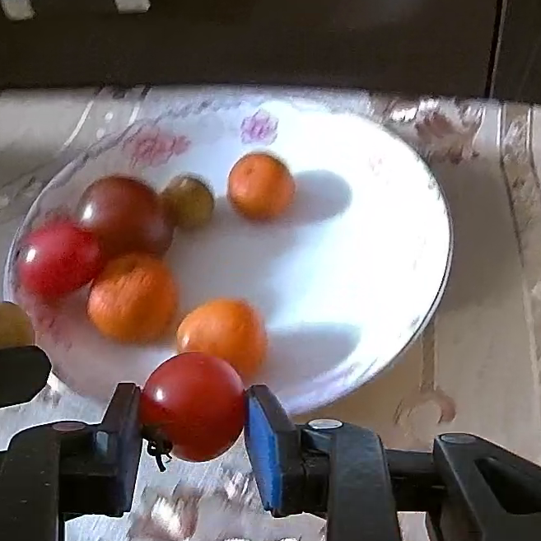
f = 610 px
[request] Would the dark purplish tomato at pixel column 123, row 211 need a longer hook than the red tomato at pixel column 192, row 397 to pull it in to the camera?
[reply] yes
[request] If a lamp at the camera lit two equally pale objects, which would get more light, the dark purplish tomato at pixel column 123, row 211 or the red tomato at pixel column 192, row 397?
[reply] the red tomato
